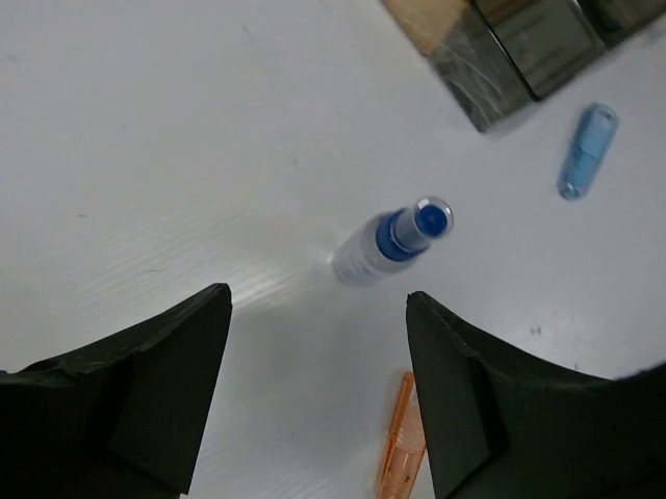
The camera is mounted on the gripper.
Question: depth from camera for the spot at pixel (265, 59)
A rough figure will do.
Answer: 12 inches

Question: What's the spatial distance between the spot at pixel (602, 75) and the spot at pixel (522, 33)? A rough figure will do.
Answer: 3 inches

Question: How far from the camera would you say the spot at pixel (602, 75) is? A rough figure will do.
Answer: 14 inches

